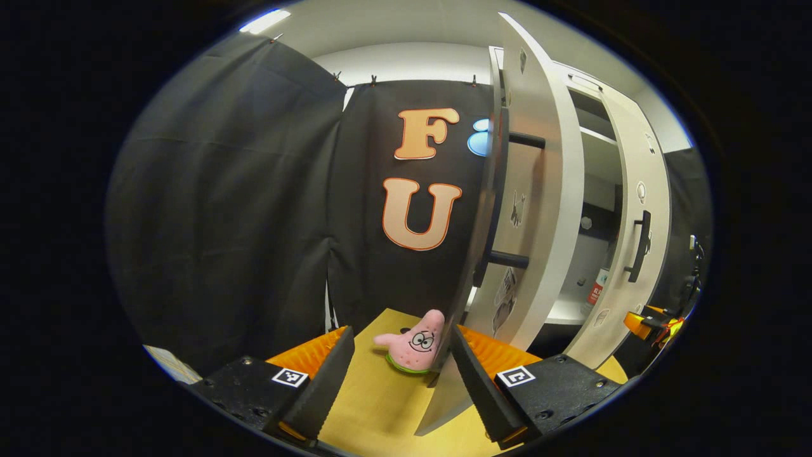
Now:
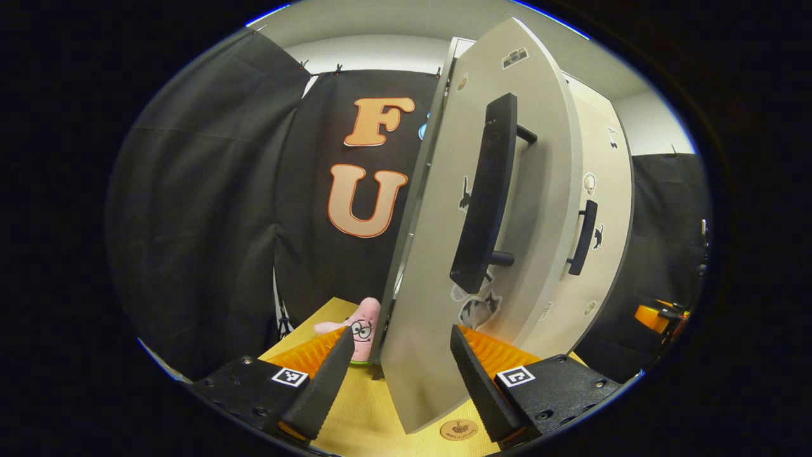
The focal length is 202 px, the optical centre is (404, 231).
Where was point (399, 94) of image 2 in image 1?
[441, 104]
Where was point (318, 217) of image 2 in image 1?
[372, 231]
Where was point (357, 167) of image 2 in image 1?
[410, 181]
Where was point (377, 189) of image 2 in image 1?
[431, 202]
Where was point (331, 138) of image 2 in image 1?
[380, 152]
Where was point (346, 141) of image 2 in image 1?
[396, 154]
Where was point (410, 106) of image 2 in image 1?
[454, 117]
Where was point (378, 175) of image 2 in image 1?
[432, 188]
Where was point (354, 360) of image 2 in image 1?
[412, 369]
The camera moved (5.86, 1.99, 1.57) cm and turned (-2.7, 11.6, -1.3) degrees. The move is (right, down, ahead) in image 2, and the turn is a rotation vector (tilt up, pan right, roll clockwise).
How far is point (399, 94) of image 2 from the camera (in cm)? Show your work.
In image 1: (441, 104)
Lens distortion: too large to triangulate
Depth by eye: about 74.3 cm
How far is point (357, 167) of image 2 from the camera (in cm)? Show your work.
In image 1: (410, 181)
Lens distortion: too large to triangulate
Depth by eye: about 75.5 cm
